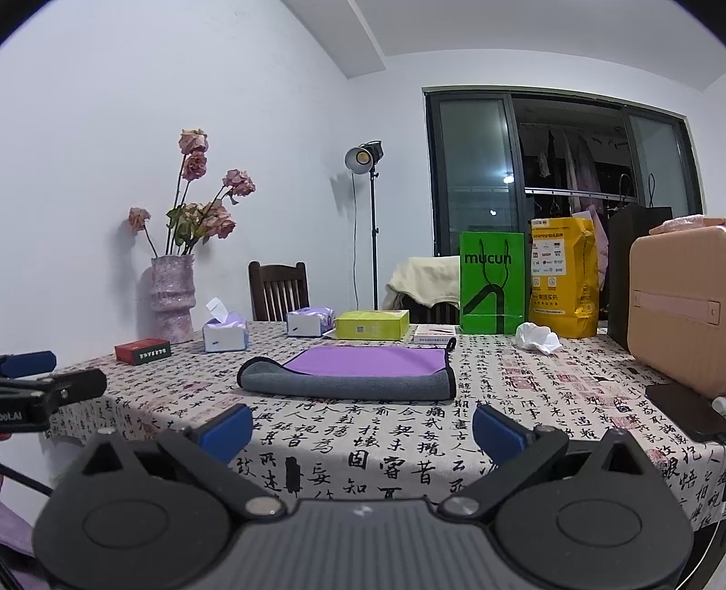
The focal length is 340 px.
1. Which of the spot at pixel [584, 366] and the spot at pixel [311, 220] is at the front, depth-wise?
The spot at pixel [584, 366]
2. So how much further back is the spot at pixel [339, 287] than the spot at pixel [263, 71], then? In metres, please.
About 0.912 meters
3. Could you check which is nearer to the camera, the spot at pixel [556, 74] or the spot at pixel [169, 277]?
The spot at pixel [169, 277]
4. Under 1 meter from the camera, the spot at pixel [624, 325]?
Yep
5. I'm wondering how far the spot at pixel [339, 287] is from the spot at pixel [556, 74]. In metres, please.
About 2.340 meters
